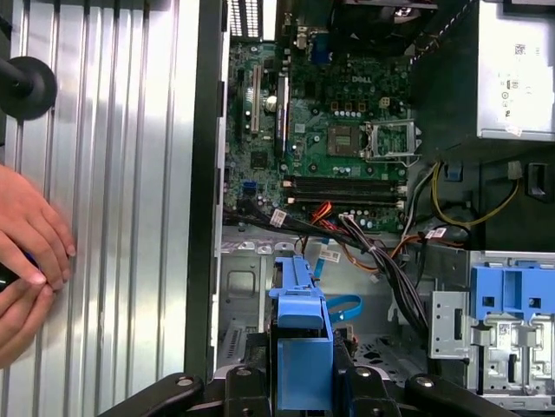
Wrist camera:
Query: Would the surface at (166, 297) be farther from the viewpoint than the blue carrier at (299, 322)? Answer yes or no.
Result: yes
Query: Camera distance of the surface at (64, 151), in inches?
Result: Approximately 18.0 inches.
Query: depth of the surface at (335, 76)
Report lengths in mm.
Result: Roughly 455 millimetres from the viewpoint.
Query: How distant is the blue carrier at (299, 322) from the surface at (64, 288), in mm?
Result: About 439 millimetres.
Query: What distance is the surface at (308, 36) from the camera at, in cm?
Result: 43.1 centimetres, roughly.
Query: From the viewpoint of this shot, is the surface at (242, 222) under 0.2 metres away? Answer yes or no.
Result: no
